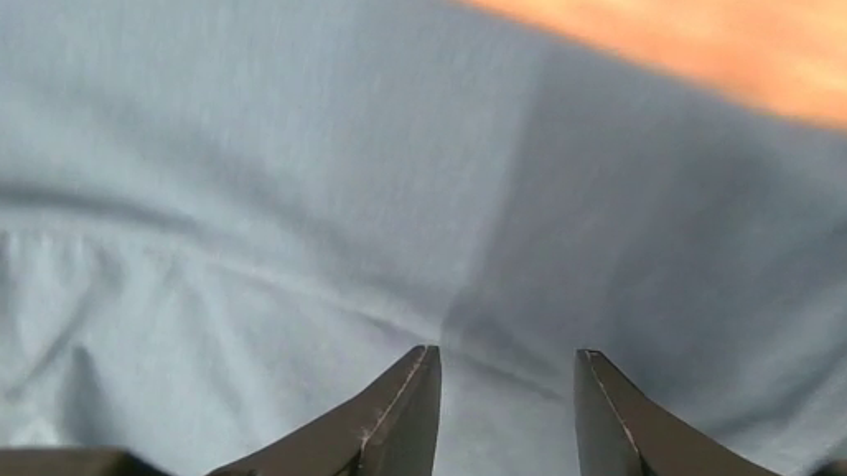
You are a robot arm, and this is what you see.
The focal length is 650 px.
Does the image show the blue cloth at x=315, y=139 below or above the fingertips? Above.
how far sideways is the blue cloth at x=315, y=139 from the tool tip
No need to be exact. 49 mm left.
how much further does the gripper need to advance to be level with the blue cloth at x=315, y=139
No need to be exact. 54 mm.
